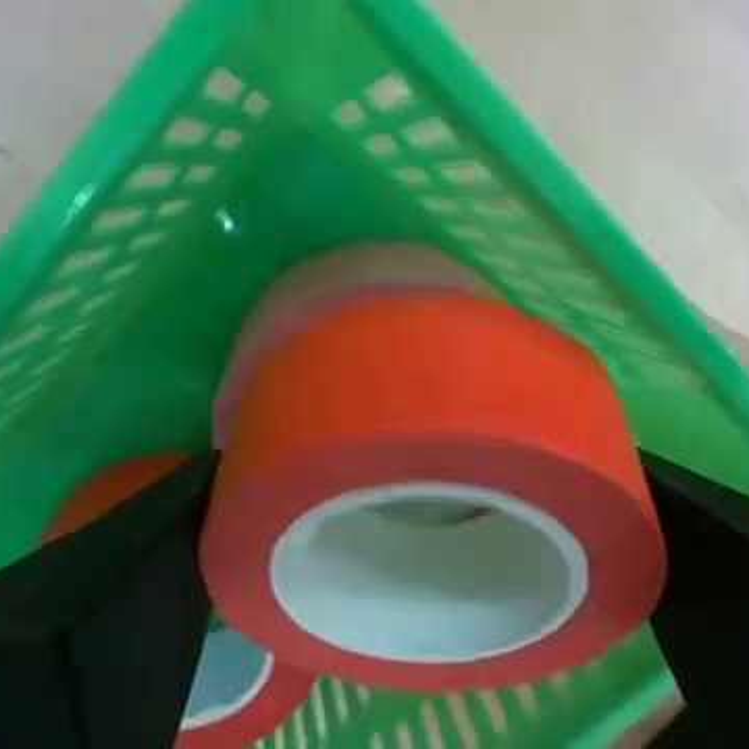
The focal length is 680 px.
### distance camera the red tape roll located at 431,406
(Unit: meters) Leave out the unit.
0.074

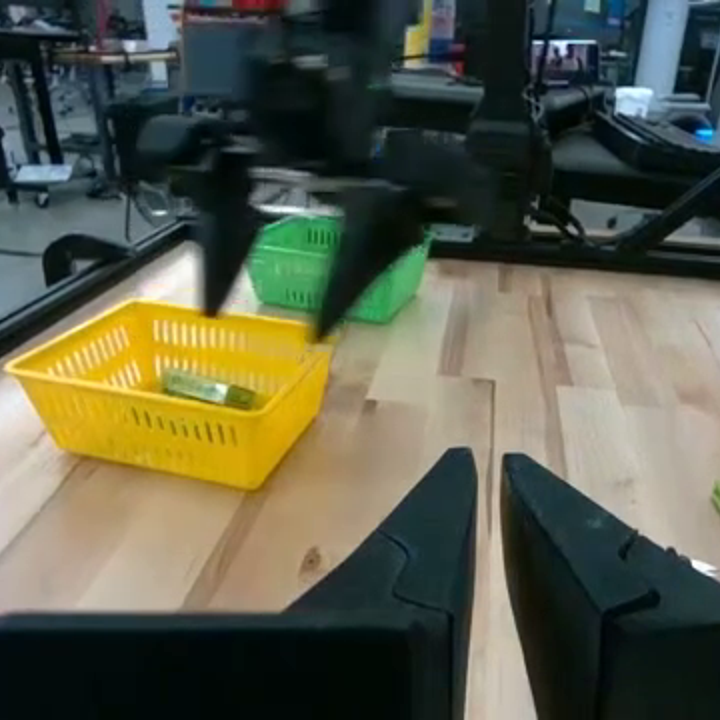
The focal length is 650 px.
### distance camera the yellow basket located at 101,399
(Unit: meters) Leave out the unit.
0.345

